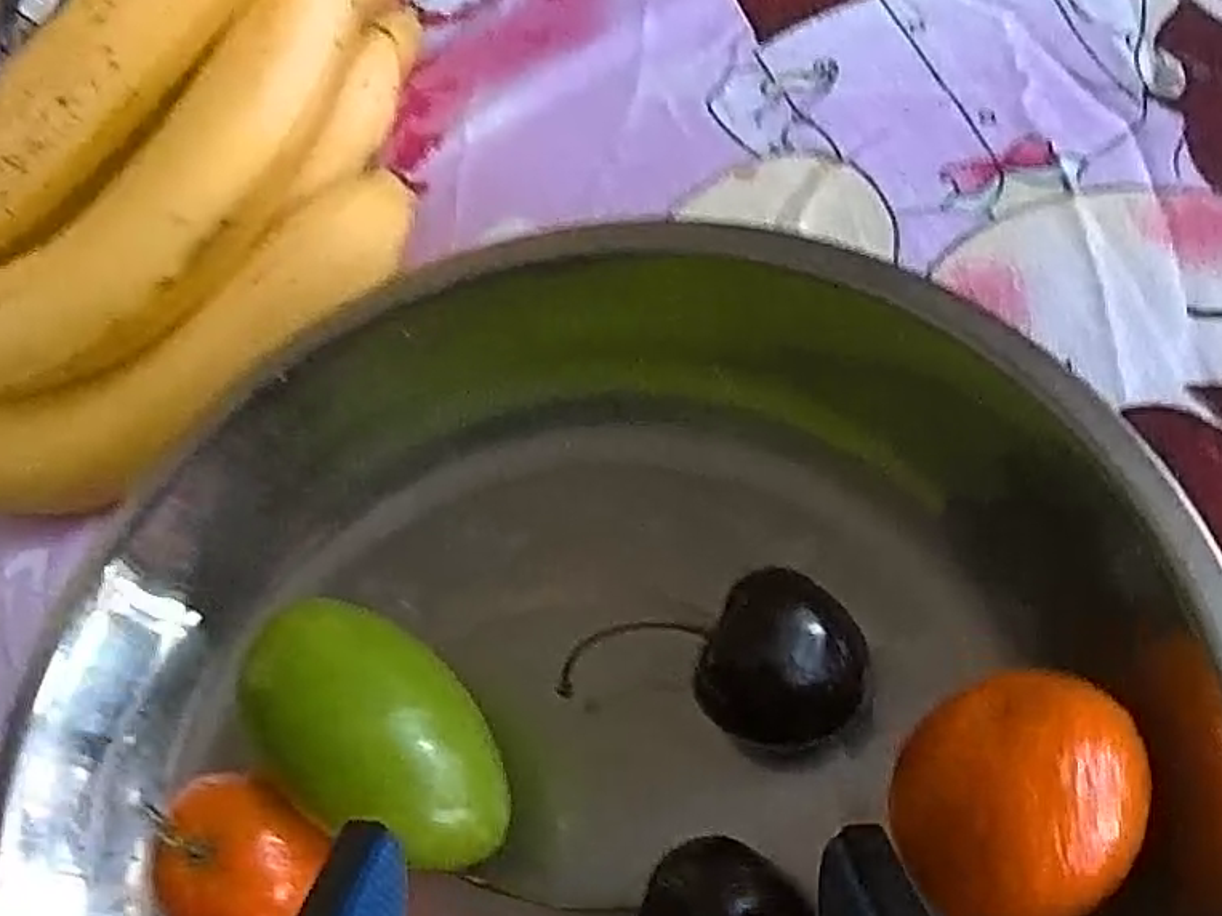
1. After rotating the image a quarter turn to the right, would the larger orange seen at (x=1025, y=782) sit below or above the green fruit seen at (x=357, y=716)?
Below
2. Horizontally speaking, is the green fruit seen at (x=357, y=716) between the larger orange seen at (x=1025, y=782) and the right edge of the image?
No
